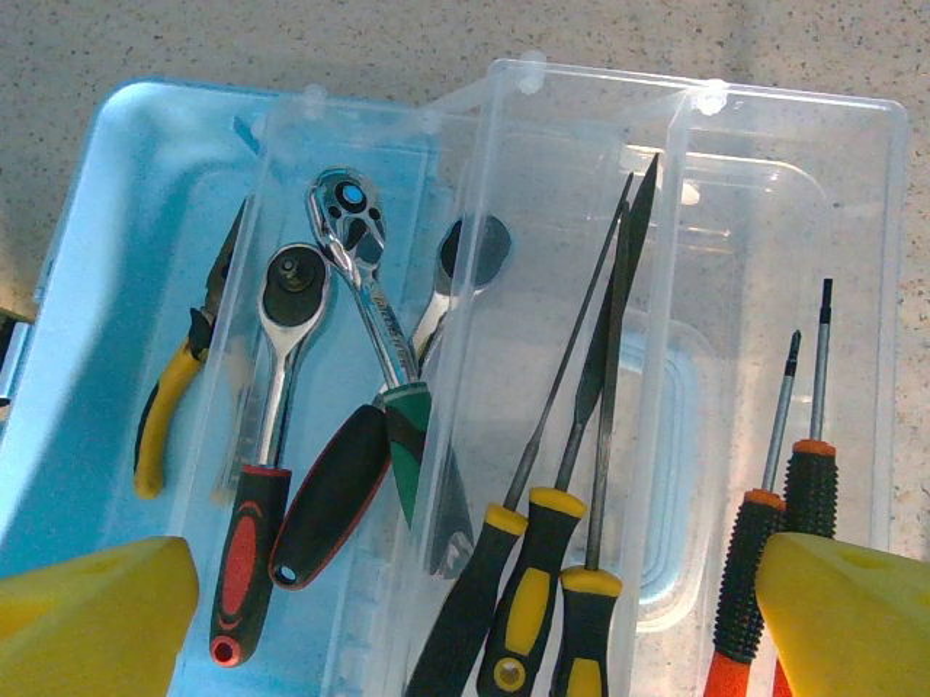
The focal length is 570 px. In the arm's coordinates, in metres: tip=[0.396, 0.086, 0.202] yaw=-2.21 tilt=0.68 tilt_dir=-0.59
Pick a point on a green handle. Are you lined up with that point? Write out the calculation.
Green handle: pixel (409, 402)
Where the gripper would land if it went straight down: (484, 530)
Gap right in the picture ≈ -0.025 m
Gap up in the picture ≈ 0.040 m
Picture right, in the arm's axes = (cos(yaw), sin(yaw)) = (cos(-2.21), sin(-2.21)) = (-0.597, -0.803)
Picture up, in the arm's axes = (-sin(yaw), cos(yaw)) = (0.803, -0.597)
Move = gap right * picture right + gap up * picture up = -0.025 * (-0.597, -0.803) + 0.040 * (0.803, -0.597) = (0.047, -0.004) m
Goal = tip + move = (0.396, 0.086) + (0.047, -0.004) = (0.443, 0.082) m
Length of the move = sqrt(0.047^2 + (-0.004)^2) = 0.047 m
Lined up (within 0.02 m)? 0.047 >= 0.02, so no
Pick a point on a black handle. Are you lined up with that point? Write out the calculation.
Black handle: pixel (243, 584)
Where the gripper would land if it went straight down: (484, 530)
Gap right in the picture ≈ -0.082 m
Gap up in the picture ≈ -0.020 m
Picture right, in the arm's axes = (cos(yaw), sin(yaw)) = (cos(-2.21), sin(-2.21)) = (-0.597, -0.803)
Picture up, in the arm's axes = (-sin(yaw), cos(yaw)) = (0.803, -0.597)
Move = gap right * picture right + gap up * picture up = -0.082 * (-0.597, -0.803) + (-0.020) * (0.803, -0.597) = (0.033, 0.078) m
Goal = tip + move = (0.396, 0.086) + (0.033, 0.078) = (0.429, 0.164) m
Length of the move = sqrt(0.033^2 + 0.078^2) = 0.085 m
Lined up (within 0.02 m)? 0.085 >= 0.02, so no
